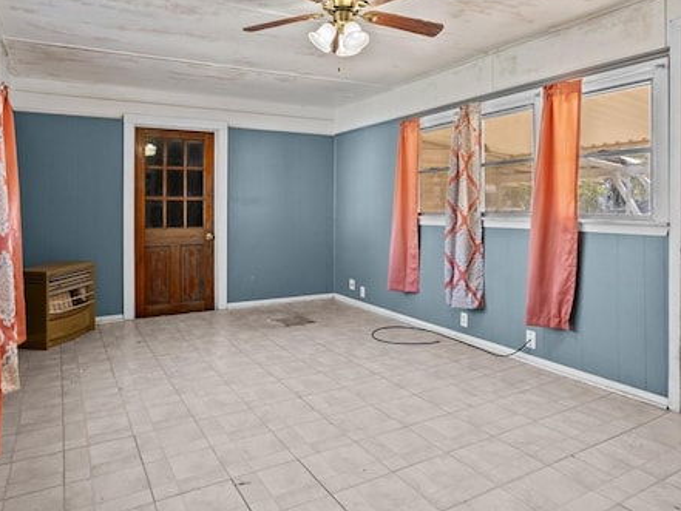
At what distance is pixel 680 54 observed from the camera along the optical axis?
2896 millimetres

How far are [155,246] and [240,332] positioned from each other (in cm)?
157

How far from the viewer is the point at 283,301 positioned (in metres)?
6.35

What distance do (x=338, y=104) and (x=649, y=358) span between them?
14.5 feet

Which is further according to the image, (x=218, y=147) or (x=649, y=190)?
(x=218, y=147)

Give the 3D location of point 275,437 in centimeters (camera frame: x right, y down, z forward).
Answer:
(-35, 98, 272)

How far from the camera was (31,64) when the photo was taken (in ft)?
14.5

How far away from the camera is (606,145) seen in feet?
11.0

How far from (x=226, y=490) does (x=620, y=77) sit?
337cm

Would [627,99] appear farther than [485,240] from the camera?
No

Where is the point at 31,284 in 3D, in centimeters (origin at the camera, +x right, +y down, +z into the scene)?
(-265, 25, 427)

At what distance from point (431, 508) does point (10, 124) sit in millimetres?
4068

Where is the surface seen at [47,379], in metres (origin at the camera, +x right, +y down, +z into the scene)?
(-2.10, 0.88, 3.59)

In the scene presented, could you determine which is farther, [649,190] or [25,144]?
[25,144]

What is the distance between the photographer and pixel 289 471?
2377mm

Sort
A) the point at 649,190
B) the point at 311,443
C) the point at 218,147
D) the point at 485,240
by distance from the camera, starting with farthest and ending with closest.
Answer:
the point at 218,147 → the point at 485,240 → the point at 649,190 → the point at 311,443

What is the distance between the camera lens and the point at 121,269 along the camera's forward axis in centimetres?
542

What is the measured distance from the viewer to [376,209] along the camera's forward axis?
5837 millimetres

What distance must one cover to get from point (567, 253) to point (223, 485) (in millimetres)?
2695

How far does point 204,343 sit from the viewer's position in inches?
180

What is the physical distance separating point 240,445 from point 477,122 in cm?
321

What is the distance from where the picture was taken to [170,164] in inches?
223

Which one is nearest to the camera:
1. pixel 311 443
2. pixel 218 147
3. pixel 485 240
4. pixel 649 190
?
pixel 311 443
